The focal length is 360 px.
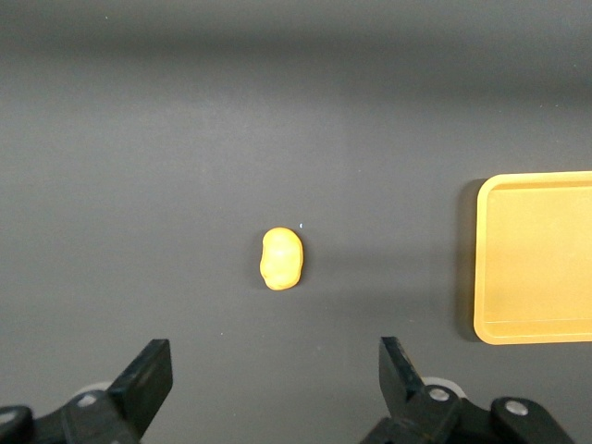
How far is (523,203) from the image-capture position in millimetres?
555

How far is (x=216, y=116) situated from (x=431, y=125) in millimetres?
329

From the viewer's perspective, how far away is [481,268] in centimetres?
55.0

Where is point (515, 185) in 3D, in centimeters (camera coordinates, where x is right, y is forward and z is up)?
(33.3, 54.6, 6.2)

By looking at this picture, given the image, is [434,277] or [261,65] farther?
[434,277]

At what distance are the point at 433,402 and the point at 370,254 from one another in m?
0.478

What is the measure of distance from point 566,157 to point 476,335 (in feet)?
1.028

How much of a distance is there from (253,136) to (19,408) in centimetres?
48.8

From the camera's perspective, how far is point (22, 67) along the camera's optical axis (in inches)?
21.27

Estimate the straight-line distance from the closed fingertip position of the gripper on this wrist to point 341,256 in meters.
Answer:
0.419

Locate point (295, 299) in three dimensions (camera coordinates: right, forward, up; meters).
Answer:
(-0.005, 0.586, -0.120)

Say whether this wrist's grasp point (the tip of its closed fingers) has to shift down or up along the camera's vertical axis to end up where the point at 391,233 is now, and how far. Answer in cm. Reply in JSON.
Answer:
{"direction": "up", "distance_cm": 5.0}

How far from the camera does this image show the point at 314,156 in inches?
21.86

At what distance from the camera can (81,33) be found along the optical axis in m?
0.534

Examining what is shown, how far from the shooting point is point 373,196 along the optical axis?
0.562 metres

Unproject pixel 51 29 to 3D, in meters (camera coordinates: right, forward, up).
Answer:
(-0.371, 0.533, 0.295)

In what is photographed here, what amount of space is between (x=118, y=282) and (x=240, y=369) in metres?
0.248

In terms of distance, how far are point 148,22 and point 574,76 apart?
64.5 centimetres

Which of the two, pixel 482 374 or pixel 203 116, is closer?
pixel 203 116

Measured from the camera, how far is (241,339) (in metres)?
0.595

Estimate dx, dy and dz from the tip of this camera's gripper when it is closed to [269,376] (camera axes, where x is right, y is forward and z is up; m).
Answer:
(-0.039, 0.439, -0.191)

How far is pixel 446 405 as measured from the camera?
3.96 inches

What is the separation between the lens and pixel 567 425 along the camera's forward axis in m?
0.609

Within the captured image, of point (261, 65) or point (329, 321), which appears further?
point (329, 321)

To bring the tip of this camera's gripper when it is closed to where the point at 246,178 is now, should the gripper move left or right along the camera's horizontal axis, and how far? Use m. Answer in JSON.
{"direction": "left", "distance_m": 0.071}
